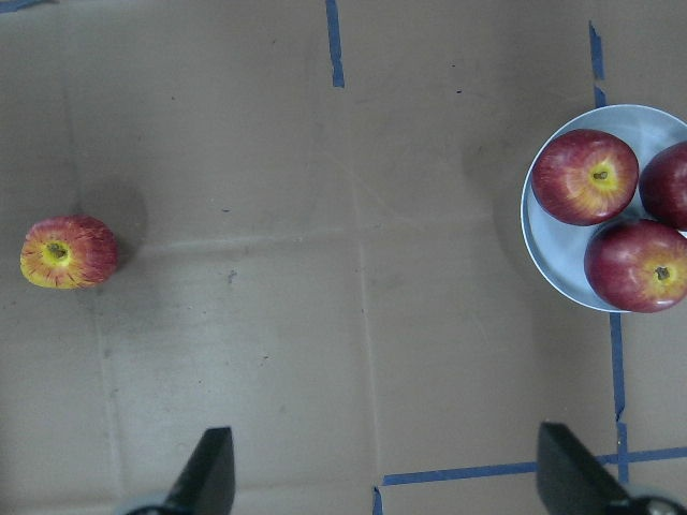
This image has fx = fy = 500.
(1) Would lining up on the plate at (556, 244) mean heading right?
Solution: yes
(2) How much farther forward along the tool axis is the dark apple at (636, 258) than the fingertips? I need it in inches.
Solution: 9.1 in
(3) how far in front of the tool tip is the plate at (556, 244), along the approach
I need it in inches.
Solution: 11.3 in
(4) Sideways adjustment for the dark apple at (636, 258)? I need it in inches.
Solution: right 8.4 in
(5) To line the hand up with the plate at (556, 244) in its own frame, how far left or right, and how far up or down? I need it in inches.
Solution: right 6.9 in, then up 1.7 in
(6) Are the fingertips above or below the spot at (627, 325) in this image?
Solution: below
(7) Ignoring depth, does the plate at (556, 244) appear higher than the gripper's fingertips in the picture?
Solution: yes
